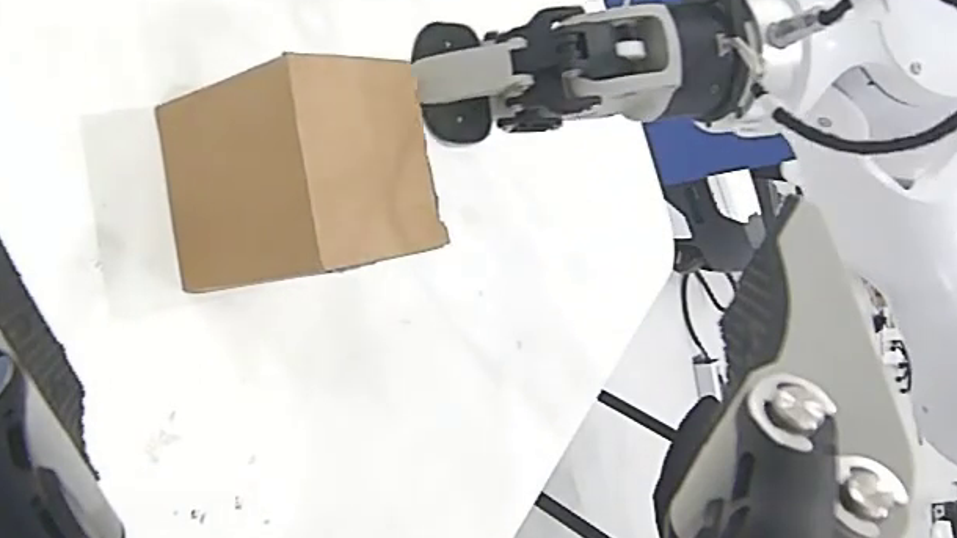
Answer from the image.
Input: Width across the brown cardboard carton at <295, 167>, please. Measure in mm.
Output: Somewhere near 108 mm.
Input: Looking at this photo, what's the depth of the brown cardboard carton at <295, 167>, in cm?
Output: Somewhere near 26.9 cm.
